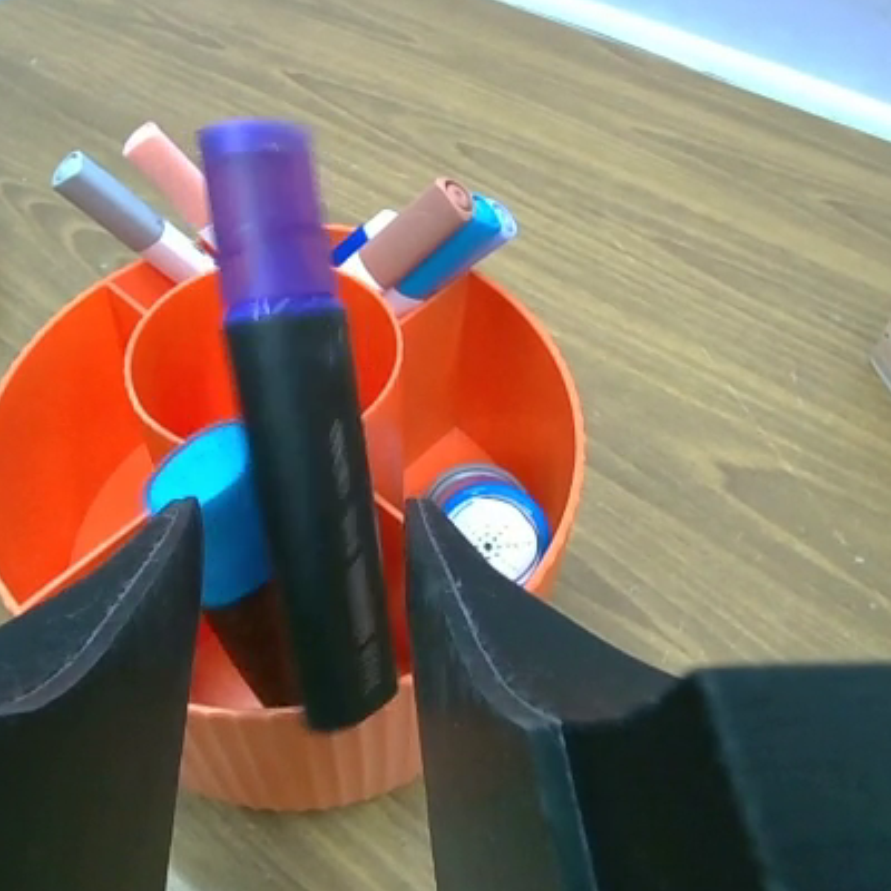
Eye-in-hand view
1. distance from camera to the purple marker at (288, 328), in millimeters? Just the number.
135
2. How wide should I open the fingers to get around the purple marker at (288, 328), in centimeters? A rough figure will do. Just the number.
2
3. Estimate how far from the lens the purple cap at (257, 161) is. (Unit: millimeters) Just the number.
133
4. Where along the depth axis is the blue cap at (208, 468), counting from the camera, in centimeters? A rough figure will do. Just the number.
15
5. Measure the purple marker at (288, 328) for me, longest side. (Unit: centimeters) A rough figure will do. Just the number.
10
